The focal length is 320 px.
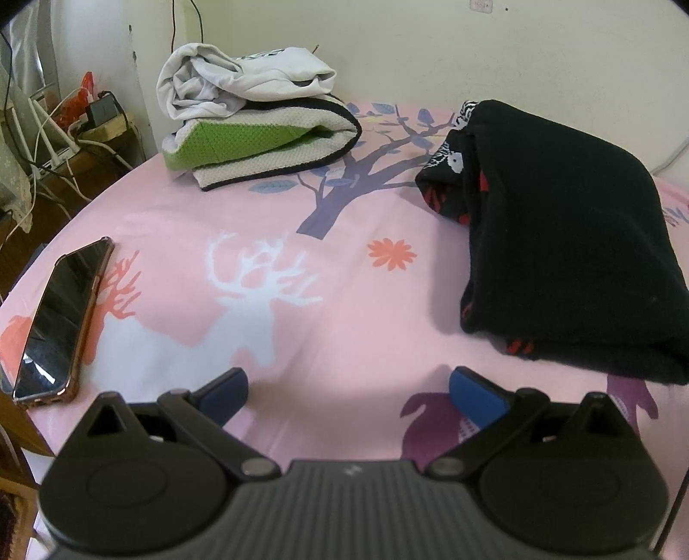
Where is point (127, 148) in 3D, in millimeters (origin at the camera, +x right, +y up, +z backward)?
(-445, 293, -465)

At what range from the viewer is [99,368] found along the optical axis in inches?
6.07

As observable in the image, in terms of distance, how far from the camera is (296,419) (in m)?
0.140

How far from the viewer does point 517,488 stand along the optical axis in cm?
4.6

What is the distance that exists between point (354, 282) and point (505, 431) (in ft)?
0.445

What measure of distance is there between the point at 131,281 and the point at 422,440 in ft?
0.738

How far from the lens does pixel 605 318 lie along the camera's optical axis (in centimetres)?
12.5

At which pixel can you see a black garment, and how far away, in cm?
[569, 241], 15.0 cm

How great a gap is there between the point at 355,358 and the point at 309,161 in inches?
8.35

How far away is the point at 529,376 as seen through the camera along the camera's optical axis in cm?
14.7

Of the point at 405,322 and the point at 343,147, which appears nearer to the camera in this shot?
the point at 405,322

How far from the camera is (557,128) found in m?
0.189

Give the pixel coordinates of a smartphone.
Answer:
(60, 319)

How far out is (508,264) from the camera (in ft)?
0.494

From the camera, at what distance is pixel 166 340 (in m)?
0.168

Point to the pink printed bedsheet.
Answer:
[327, 276]

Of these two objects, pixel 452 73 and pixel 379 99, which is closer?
pixel 452 73

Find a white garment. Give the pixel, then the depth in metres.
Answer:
[241,82], 0.205 metres

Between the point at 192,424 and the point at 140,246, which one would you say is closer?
the point at 192,424

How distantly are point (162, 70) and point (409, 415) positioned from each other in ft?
1.083

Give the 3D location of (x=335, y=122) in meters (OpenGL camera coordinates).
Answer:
(-0.017, 0.163, -0.268)
